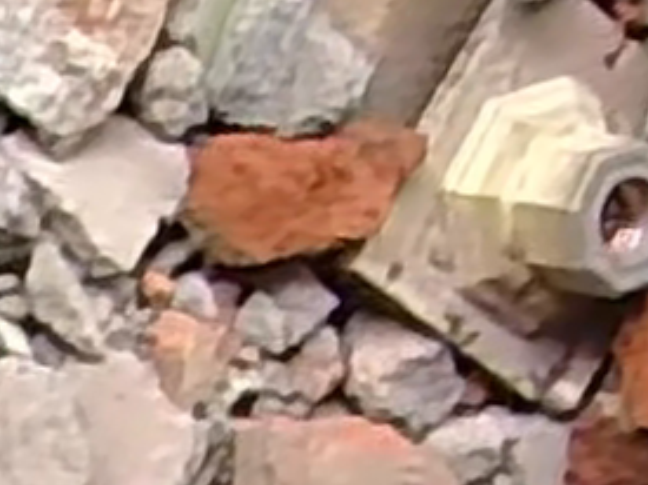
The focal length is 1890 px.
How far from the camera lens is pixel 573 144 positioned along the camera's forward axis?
0.666 meters

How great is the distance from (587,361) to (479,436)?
49mm

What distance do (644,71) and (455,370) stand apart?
5.17 inches

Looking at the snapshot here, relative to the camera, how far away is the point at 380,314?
0.681 m

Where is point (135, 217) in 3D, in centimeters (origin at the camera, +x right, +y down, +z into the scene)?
(-6.4, -0.8, 64.2)

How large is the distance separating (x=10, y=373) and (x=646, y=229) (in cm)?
22.5

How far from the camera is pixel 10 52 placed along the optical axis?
626mm

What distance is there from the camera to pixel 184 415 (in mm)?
638

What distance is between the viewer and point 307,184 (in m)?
0.645

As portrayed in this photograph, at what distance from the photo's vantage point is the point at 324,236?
2.114ft

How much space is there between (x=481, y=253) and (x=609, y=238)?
45mm

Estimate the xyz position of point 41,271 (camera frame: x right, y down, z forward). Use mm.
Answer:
(-95, 10, 629)

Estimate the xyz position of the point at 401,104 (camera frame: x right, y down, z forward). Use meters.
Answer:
(0.028, -0.050, 0.682)

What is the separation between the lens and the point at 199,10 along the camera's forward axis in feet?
2.152

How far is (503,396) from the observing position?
2.320ft

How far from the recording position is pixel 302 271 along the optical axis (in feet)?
2.178

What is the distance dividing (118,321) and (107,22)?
10.3 cm

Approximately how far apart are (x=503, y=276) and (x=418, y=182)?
0.148 feet
